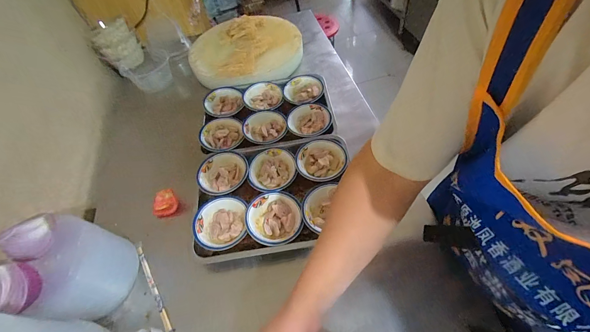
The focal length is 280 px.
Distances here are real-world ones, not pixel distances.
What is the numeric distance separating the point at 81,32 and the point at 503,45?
4.453 feet

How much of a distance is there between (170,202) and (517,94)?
67.3 cm

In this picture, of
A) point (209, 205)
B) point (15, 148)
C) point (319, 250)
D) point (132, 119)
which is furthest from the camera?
point (132, 119)

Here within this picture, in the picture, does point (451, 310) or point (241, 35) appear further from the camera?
point (241, 35)

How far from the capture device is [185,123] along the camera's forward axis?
107.1 centimetres

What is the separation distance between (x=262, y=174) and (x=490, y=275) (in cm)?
49.0

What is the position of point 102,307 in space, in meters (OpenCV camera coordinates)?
(-0.360, 0.265, 0.525)

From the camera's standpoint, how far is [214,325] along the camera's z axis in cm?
53.6

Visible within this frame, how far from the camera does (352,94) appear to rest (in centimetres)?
87.7

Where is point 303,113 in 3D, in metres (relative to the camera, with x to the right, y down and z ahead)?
(0.026, -0.151, 0.796)

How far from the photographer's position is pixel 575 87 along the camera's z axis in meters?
0.166

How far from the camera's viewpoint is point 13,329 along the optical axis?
1.346 feet

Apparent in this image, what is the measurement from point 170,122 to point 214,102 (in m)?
0.283

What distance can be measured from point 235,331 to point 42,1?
123.2 centimetres

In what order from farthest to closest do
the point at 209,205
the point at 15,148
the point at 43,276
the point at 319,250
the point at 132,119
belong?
the point at 132,119
the point at 15,148
the point at 209,205
the point at 43,276
the point at 319,250

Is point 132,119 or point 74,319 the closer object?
point 74,319

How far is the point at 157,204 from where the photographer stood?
0.673 meters

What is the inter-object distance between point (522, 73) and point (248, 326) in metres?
0.553

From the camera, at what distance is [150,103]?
97.9 centimetres

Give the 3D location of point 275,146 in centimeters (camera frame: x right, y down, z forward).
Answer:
(-5.2, -5.3, 72.8)

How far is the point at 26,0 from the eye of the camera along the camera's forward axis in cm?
95.2

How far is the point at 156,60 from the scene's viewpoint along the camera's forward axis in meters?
1.060

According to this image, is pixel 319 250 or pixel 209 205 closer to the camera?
pixel 319 250
